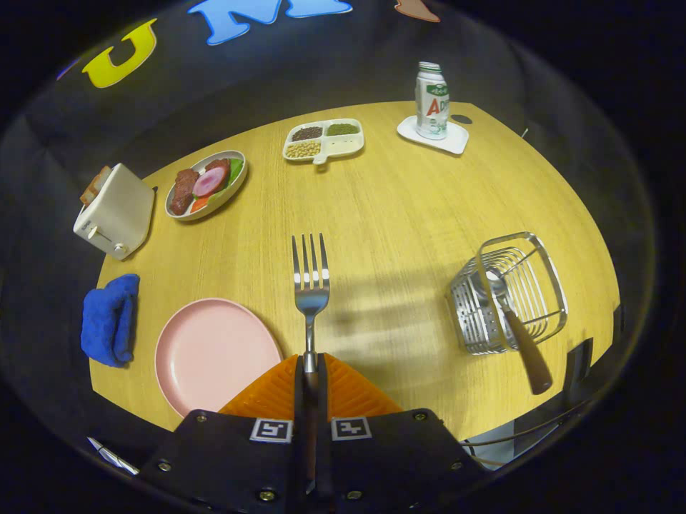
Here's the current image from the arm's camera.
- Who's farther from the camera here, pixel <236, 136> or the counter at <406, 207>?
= pixel <236, 136>
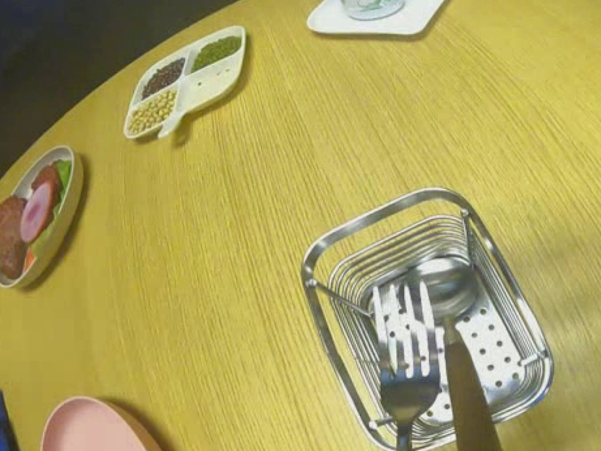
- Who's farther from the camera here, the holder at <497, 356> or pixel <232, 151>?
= pixel <232, 151>
